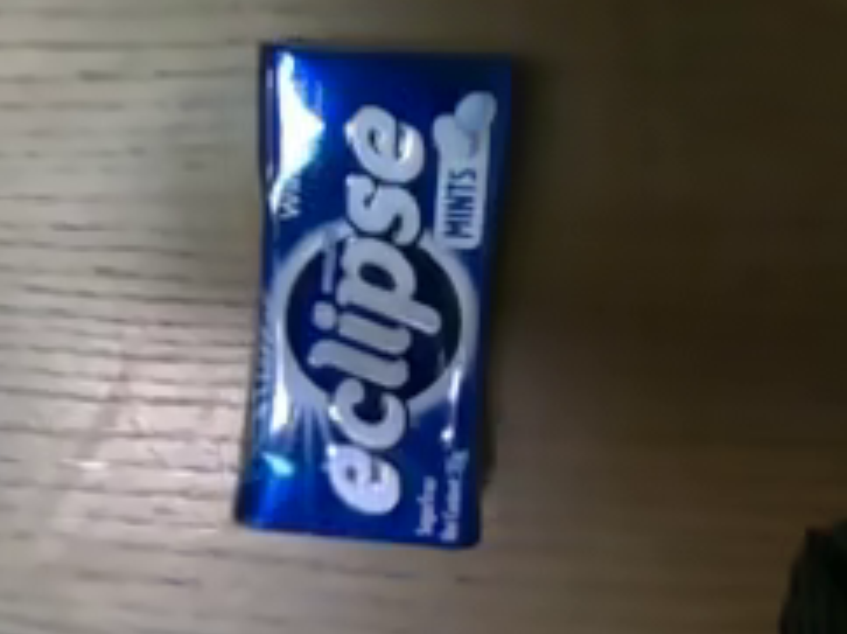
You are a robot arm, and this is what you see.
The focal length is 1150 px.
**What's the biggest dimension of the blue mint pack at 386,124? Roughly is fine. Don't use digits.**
seven centimetres

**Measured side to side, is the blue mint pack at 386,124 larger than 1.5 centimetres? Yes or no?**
yes

